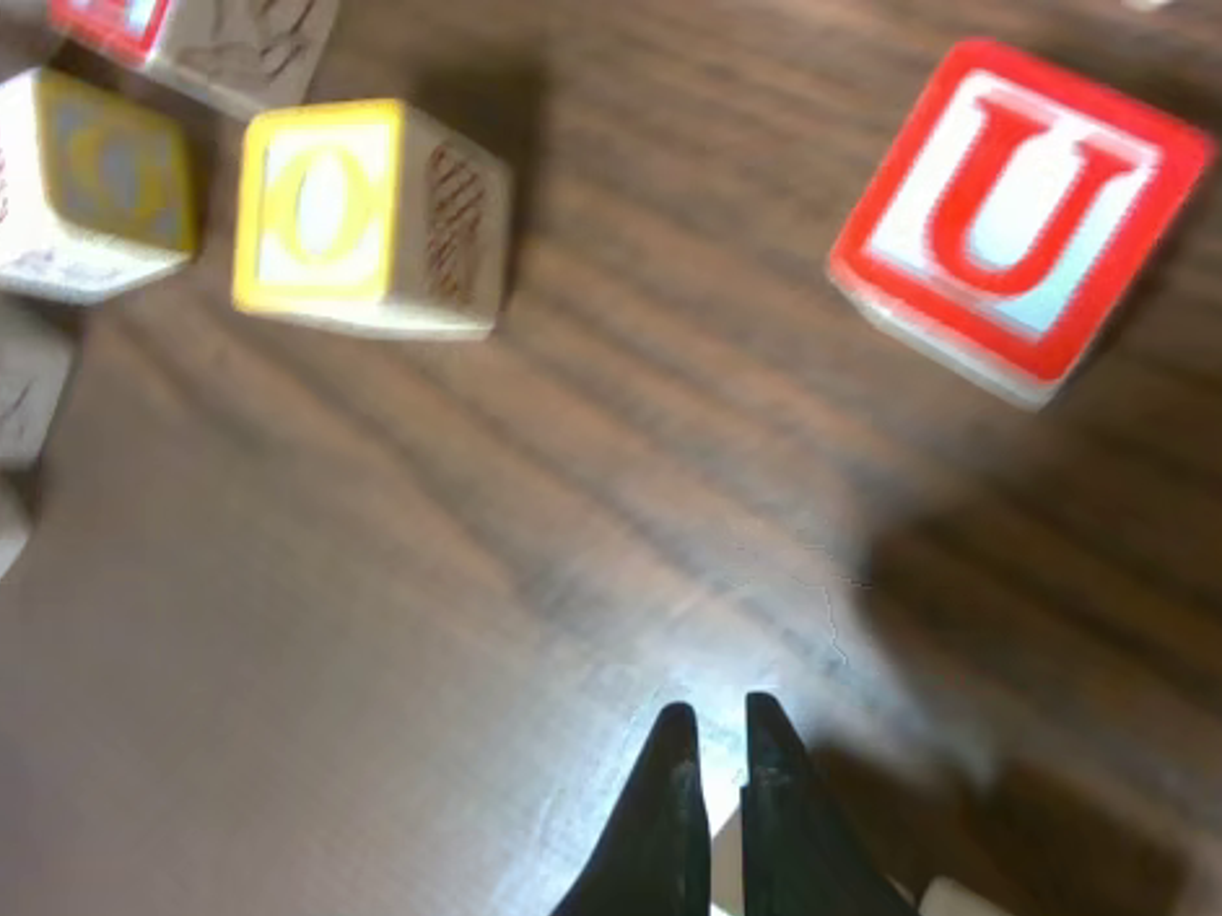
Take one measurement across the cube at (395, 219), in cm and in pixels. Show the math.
Physical size ≈ 4.1 cm
Endpoints: (239, 209), (508, 227)
Apparent size = √((508 − 239)² + (227 − 209)²) = 270 px
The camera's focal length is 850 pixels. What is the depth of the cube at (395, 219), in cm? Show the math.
Depth = focal length × physical size / apparent size = 850 × 4.1 / 270 = 12.9 cm
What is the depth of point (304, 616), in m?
0.164
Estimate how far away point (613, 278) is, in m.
0.141
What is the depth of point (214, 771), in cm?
17.2
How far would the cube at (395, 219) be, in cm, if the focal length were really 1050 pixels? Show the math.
Depth = focal length × physical size / apparent size = 1050 × 4.1 / 270 = 15.9 cm
